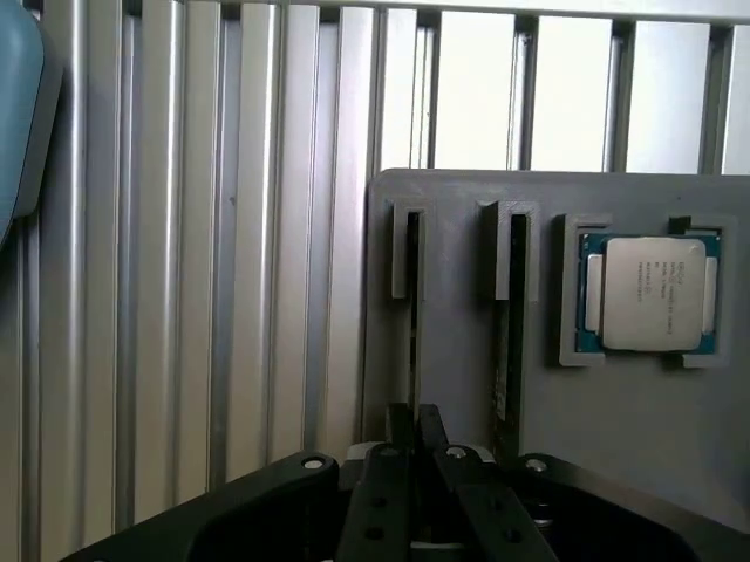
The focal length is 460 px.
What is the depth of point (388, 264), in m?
0.18
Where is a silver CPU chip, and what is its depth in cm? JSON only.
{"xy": [654, 275], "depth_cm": 16.7}
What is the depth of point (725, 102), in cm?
18.8
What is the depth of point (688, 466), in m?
0.18
